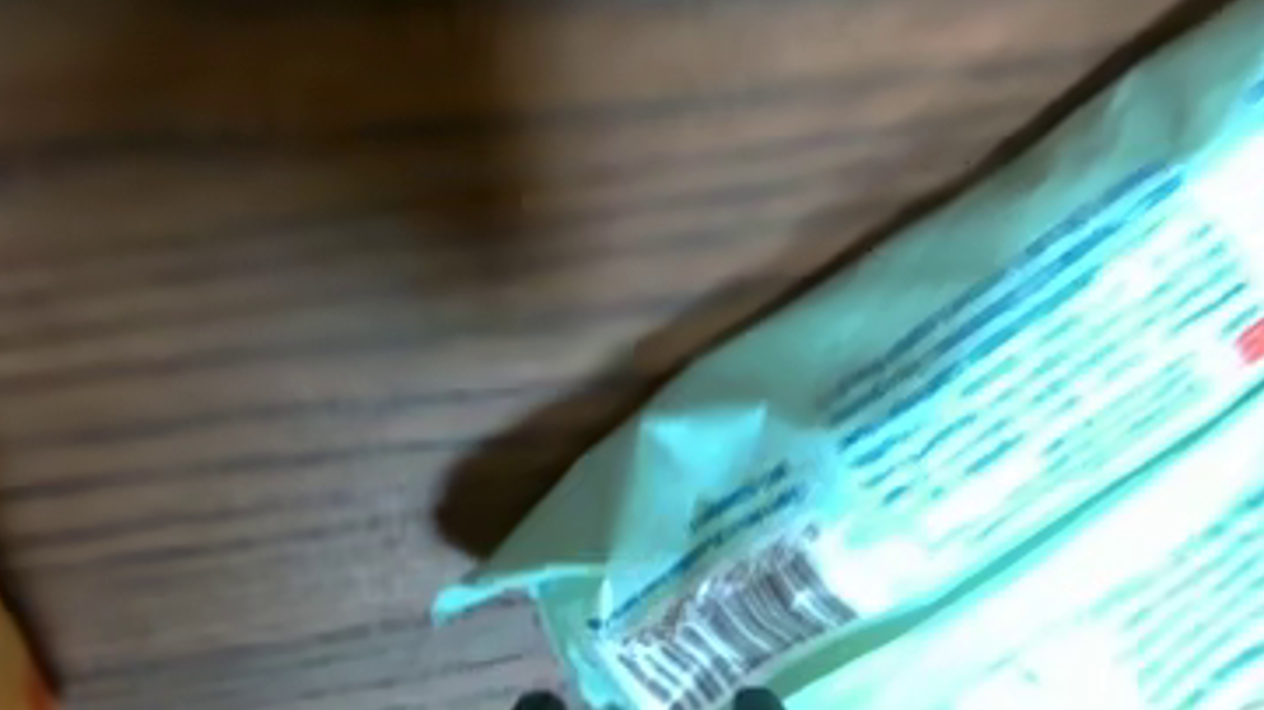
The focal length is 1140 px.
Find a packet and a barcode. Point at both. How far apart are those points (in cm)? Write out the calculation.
Packet: pixel (1010, 508), depth ~ 11.4 cm
Barcode: pixel (761, 606), depth ~ 11.7 cm
Offset across the image ~ 2.7 cm
Depth offset = 11.7 - 11.4 = 0.3 cm
Distance = sqrt(offset across the image**2 + depth offset**2) = sqrt(2.7**2 + 0.3**2) = 2.7 cm
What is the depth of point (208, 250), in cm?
11.2
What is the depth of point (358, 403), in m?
0.12
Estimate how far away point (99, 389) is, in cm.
11.6
